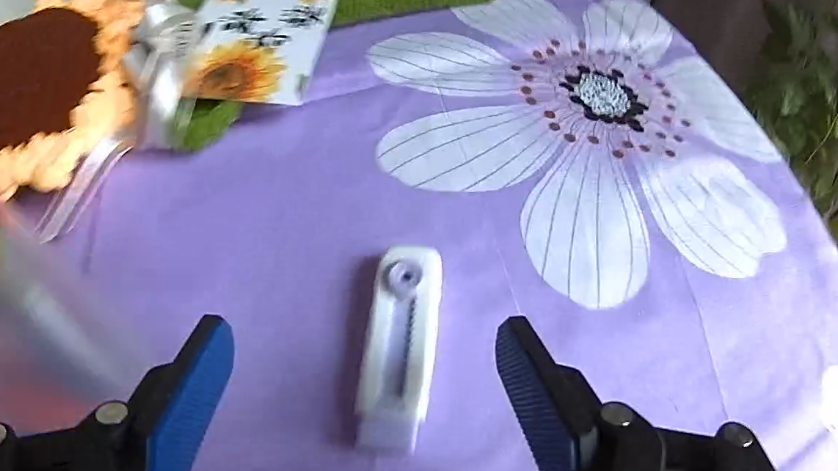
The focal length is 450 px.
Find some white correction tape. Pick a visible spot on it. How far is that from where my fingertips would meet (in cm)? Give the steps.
Where the fingertips would meet: at (369, 324), depth ≈ 13.1 cm
White correction tape: at (396, 348), depth ≈ 15.0 cm
Ahead = object depth − fingertip depth = 15.0 − 13.1 = 1.9 cm
Right of the fingertips ≈ 0.9 cm
Down from the fingertips ≈ 1.4 cm
Straight-line distance = √(ahead² + right² + down²) = √(1.9² + 0.9² + 1.4²) = 2.5 cm
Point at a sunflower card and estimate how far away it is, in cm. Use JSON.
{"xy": [255, 44], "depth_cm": 23.7}
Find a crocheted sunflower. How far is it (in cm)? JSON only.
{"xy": [35, 88], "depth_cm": 20.1}
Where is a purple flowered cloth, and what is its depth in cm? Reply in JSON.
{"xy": [296, 183], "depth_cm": 21.2}
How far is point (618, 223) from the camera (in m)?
0.18
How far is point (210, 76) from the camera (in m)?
0.23
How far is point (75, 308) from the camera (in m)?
0.12
